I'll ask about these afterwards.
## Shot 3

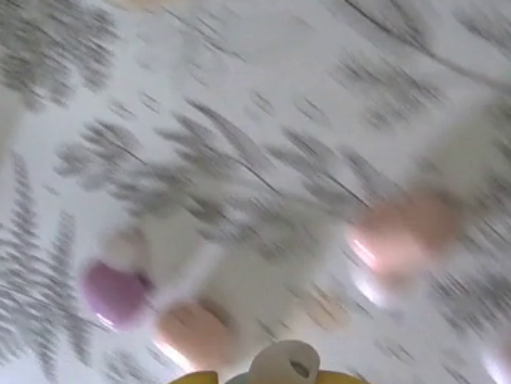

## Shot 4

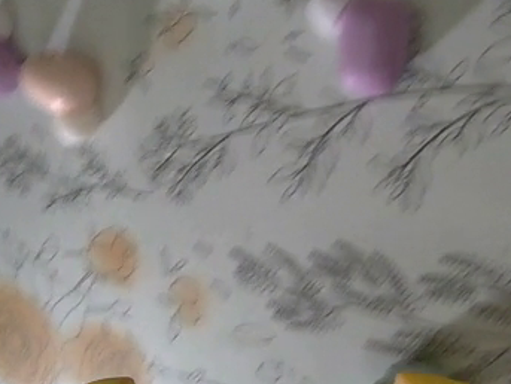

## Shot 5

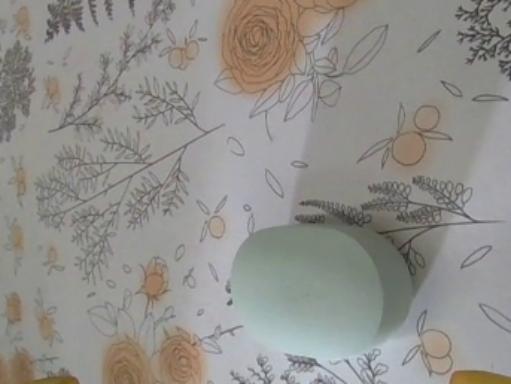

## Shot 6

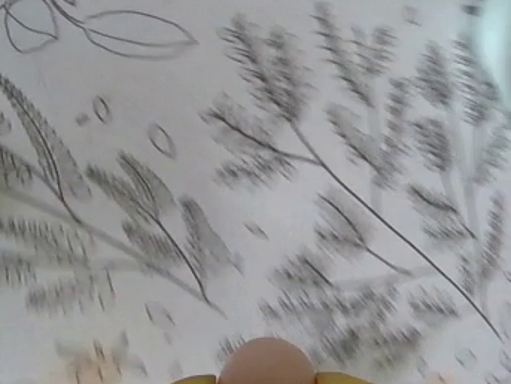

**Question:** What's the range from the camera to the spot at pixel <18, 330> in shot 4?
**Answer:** In camera coordinates, the spot at pixel <18, 330> in shot 4 has a depth of 0.199m.

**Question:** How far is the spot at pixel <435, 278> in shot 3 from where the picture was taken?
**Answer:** From where the picture was taken, the spot at pixel <435, 278> in shot 3 is about 0.131m away.

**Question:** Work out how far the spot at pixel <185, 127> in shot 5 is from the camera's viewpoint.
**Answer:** The camera is separated from the spot at pixel <185, 127> in shot 5 by 0.252m.

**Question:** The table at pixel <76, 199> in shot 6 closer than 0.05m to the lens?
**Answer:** No.

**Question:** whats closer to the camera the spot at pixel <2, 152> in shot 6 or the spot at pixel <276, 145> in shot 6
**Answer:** For the spot at pixel <2, 152> in shot 6 versus the spot at pixel <276, 145> in shot 6, closer to the camera is the spot at pixel <2, 152> in shot 6.

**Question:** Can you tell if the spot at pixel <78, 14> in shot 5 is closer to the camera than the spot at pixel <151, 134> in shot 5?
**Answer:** No.

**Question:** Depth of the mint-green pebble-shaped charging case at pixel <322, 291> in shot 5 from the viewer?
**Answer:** The camera's distance to the mint-green pebble-shaped charging case at pixel <322, 291> in shot 5 comes out to 0.172m.

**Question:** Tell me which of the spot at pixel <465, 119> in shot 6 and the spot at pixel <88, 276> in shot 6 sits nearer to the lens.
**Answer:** Comparing the spot at pixel <465, 119> in shot 6 with the spot at pixel <88, 276> in shot 6, the nearer to the camera is the spot at pixel <88, 276> in shot 6.

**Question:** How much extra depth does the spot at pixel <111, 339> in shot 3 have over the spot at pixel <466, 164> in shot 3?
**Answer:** Relative to the spot at pixel <466, 164> in shot 3, the spot at pixel <111, 339> in shot 3 is further back by 0.059m.

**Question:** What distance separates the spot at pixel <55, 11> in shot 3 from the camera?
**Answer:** Looking through the camera, the spot at pixel <55, 11> in shot 3 is about 0.171m away.

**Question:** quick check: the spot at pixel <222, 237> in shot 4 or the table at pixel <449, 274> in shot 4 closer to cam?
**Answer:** Comparing the spot at pixel <222, 237> in shot 4 with the table at pixel <449, 274> in shot 4, the nearer to the camera is the table at pixel <449, 274> in shot 4.

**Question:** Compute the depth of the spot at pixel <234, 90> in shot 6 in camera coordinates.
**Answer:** From where the picture was taken, the spot at pixel <234, 90> in shot 6 is about 0.119m away.

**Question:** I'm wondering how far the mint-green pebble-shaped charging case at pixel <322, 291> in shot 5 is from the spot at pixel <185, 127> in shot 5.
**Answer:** The 3D distance between the spot at pixel <185, 127> in shot 5 and the mint-green pebble-shaped charging case at pixel <322, 291> in shot 5 comes to 0.110m.

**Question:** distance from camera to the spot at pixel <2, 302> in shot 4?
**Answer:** The distance between the lens and the spot at pixel <2, 302> in shot 4 is 0.199m.

